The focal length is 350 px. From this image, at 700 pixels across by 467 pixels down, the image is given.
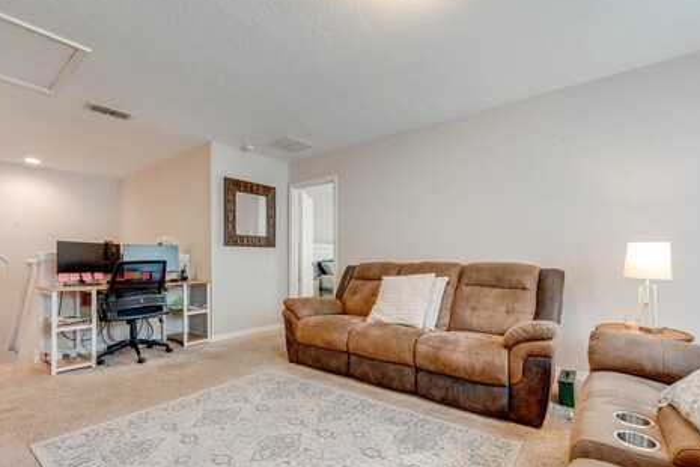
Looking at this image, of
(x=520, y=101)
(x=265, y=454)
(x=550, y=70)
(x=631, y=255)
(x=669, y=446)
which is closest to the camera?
(x=669, y=446)

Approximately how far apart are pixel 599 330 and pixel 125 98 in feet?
13.0

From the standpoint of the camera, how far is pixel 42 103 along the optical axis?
3384 mm

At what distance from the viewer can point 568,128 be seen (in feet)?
9.25

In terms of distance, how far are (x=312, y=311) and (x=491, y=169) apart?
2129mm

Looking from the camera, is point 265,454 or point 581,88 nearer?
point 265,454

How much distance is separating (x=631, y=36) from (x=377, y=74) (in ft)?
5.45

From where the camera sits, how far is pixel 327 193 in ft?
23.8

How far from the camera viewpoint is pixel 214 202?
4.28m

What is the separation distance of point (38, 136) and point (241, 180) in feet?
7.15

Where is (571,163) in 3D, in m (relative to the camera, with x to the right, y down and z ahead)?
(1.82, -0.56, 2.78)

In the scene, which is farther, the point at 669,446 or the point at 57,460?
the point at 57,460

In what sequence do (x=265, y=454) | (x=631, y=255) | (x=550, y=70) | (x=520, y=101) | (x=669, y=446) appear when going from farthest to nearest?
(x=520, y=101) → (x=550, y=70) → (x=631, y=255) → (x=265, y=454) → (x=669, y=446)

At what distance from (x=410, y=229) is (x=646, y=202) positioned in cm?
201

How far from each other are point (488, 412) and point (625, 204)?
1.85 meters

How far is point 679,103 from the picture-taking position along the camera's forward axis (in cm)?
236

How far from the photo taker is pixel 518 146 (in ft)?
10.1

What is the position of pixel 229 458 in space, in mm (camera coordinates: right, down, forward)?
(-582, 1114, 1668)

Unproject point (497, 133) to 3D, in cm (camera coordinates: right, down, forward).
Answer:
(138, -90, 321)

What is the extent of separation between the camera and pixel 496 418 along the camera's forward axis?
6.74 feet

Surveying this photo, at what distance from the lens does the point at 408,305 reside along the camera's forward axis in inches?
112

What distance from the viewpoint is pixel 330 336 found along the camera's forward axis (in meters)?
2.85

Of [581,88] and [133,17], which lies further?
[581,88]
